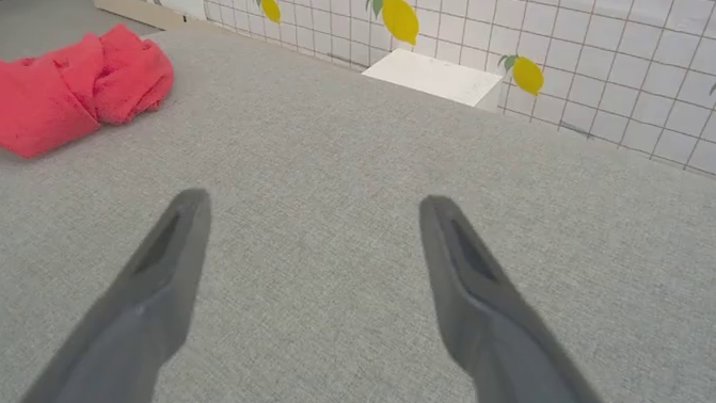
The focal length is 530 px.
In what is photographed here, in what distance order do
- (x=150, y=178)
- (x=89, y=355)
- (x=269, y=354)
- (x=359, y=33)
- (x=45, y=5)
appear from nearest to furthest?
(x=89, y=355) < (x=269, y=354) < (x=150, y=178) < (x=359, y=33) < (x=45, y=5)

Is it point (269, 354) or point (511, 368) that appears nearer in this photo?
point (511, 368)

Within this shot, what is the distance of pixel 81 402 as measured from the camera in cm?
6.2

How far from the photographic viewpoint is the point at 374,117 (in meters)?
0.44

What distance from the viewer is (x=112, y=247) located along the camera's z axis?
0.32 meters

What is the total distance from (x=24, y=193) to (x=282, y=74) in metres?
0.26

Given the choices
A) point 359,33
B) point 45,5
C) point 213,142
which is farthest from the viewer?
point 45,5

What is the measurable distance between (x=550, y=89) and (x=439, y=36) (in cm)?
21.8

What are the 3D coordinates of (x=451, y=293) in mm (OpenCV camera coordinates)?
(15, 15, 91)

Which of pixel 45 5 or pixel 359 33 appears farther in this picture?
pixel 45 5

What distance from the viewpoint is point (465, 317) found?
0.288 ft

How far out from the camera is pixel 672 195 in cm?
37.6

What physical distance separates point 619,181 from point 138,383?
14.93 inches

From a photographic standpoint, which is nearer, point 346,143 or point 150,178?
point 150,178

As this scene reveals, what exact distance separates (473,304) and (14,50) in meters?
1.75

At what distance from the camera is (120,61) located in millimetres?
426

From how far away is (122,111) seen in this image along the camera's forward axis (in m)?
0.41

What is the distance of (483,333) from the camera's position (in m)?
0.08

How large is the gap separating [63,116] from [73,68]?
42mm

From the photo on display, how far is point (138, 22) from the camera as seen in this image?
5.057ft

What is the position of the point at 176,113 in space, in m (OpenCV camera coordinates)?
(-0.156, -0.076, 0.436)

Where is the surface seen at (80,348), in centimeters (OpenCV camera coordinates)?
(-3.7, 2.0, 6.8)

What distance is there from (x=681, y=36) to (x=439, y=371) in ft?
2.44
